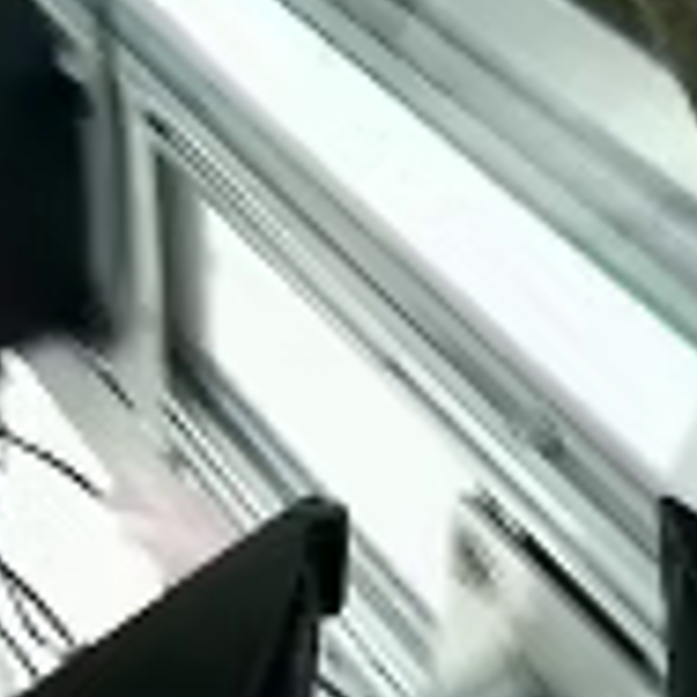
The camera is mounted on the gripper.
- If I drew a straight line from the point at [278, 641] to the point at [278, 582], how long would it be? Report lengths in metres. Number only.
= 0.009
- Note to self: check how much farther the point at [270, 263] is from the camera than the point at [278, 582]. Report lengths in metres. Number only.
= 0.343
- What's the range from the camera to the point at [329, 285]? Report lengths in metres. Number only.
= 0.456
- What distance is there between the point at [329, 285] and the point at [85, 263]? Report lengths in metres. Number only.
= 0.192
